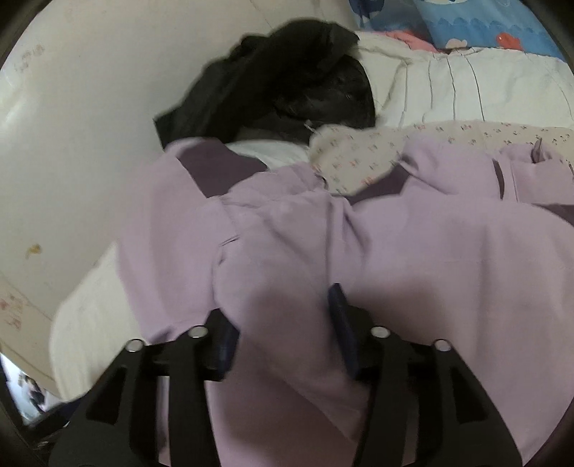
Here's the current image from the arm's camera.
Depth of the spot at <334, 56> from the viewer?

About 28.0cm

How much extra depth does the spot at <173, 107> have over the spot at <423, 69>?

About 17.2cm

Of the spot at <316, 58> and the spot at <365, 277>, which has the smaller depth?

The spot at <365, 277>

depth check: the spot at <388, 104> vs the spot at <99, 228>, which is farther

The spot at <99, 228>

